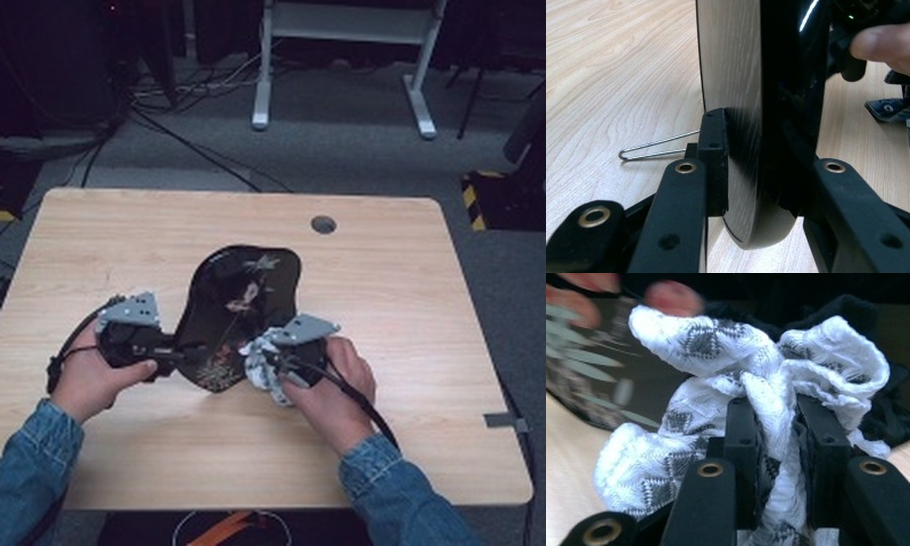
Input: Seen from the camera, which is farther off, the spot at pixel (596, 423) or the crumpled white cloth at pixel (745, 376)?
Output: The spot at pixel (596, 423) lies farther out.
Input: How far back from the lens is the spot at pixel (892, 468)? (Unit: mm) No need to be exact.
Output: About 68 millimetres.
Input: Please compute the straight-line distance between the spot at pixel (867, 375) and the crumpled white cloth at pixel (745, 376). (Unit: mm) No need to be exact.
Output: ~36 millimetres
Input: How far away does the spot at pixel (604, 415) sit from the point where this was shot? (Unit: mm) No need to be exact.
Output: 142 millimetres.
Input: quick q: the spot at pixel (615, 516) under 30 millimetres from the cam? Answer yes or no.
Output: no
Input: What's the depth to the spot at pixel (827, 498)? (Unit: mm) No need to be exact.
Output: 77 millimetres from the camera.
